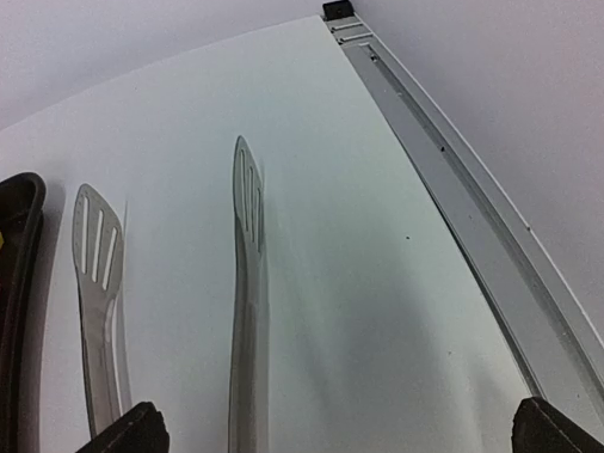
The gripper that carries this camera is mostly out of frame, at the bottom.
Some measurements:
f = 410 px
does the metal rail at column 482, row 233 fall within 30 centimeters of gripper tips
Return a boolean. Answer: true
